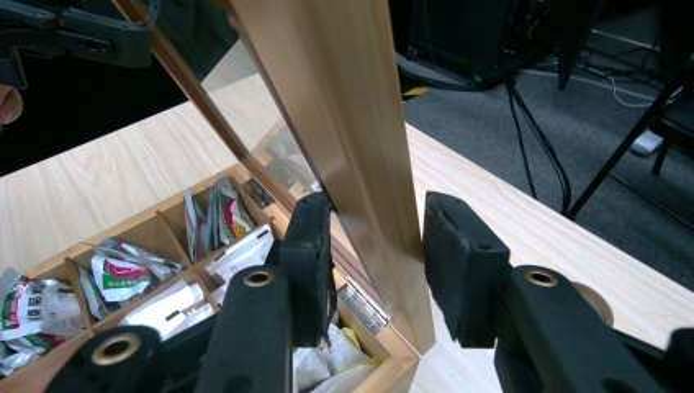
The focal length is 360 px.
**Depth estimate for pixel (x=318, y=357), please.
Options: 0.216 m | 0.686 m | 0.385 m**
0.216 m

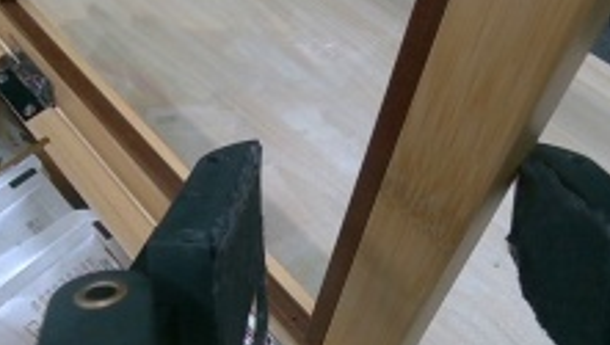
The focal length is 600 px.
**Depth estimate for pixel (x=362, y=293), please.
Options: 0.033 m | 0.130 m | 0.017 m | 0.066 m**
0.130 m

